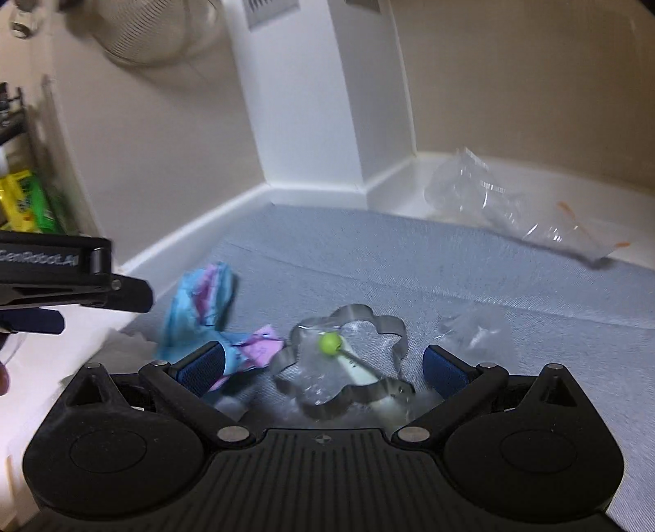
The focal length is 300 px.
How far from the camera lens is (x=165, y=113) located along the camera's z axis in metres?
0.263

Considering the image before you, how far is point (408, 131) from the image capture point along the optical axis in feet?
1.247

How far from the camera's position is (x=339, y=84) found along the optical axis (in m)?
0.267

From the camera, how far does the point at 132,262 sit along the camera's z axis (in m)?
0.273

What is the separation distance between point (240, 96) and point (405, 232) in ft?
0.869

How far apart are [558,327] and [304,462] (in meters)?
0.195

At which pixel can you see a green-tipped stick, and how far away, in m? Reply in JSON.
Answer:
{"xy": [332, 343], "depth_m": 0.178}

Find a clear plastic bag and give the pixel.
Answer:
(491, 196)

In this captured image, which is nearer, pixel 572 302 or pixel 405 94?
pixel 572 302

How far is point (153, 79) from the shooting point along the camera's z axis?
0.777 ft

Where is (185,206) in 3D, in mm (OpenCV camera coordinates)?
(-156, -75, 314)

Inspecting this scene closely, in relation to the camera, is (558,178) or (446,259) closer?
(446,259)

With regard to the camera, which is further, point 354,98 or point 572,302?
point 354,98

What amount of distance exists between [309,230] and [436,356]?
22.7 cm

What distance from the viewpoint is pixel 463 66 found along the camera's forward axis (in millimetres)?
293

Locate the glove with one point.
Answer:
(196, 311)

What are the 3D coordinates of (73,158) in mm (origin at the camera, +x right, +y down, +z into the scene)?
(-236, -108, 201)

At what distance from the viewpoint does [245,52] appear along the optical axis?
29.6 cm

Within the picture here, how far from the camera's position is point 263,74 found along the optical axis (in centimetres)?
30.4

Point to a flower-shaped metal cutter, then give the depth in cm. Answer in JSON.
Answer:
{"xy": [348, 364], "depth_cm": 16.6}

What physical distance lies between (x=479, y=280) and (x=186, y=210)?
0.988 feet
